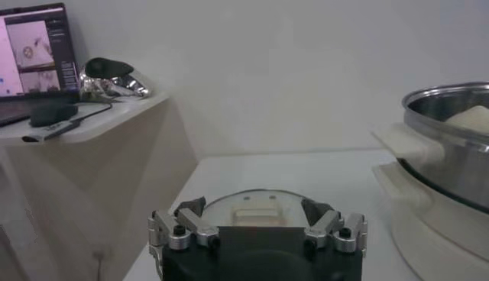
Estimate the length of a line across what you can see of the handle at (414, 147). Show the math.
Actual size ~ 7.1 cm
Edge pixels: (381, 130), (438, 161)
Size in the image = sqrt((438 - 381)**2 + (161 - 130)**2) = 65 px
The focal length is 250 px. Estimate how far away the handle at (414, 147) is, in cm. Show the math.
Distance from the camera = focal length * actual size / size in the image = 250 * 7.1 / 65 = 27.3 cm
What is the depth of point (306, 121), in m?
0.69
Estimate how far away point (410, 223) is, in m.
0.33
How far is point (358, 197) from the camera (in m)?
0.50
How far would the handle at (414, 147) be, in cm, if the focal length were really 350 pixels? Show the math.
Distance from the camera = focal length * actual size / size in the image = 350 * 7.1 / 65 = 38.2 cm
